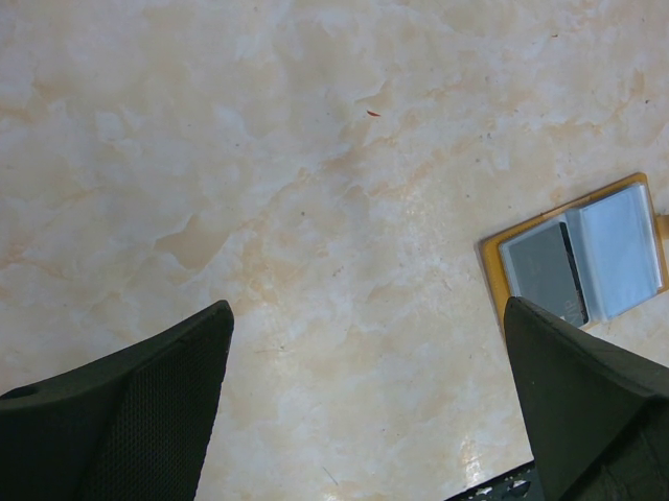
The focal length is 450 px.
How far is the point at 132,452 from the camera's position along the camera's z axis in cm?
8.9

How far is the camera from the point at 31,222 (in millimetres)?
262

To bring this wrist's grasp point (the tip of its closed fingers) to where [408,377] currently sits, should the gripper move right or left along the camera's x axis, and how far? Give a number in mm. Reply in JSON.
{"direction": "right", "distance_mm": 41}

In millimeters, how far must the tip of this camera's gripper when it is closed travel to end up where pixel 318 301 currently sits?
156

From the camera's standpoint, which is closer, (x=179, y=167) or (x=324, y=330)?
(x=179, y=167)

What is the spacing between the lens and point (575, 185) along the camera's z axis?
13.10 inches

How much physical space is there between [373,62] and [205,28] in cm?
10.3

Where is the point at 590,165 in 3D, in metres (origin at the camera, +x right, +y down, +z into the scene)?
(0.198, -0.066, 0.333)

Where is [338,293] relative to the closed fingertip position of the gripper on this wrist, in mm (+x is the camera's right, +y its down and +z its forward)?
(-9, 10, 156)

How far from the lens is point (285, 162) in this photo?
11.27 inches

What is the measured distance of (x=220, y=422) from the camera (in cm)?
29.9

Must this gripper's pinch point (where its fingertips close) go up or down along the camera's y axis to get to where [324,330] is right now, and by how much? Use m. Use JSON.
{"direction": "down", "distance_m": 0.035}

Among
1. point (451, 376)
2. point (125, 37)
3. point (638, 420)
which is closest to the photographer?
point (638, 420)

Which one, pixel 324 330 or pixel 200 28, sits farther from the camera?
pixel 324 330

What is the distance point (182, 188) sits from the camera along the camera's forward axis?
10.87 inches

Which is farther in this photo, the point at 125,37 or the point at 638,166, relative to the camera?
the point at 638,166

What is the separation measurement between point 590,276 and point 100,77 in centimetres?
35.5

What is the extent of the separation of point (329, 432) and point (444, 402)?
89mm

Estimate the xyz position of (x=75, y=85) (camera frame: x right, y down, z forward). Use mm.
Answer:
(-141, -91, 258)

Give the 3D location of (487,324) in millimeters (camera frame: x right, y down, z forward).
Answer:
(116, 56, 332)

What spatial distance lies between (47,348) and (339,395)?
0.589 ft

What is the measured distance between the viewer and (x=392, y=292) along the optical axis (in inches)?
12.31

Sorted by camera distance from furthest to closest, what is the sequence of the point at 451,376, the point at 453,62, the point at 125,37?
1. the point at 451,376
2. the point at 453,62
3. the point at 125,37

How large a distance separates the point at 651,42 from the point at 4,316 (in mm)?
481

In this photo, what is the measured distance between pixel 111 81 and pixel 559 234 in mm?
310

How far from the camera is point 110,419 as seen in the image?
3.20 inches

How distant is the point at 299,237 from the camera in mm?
294
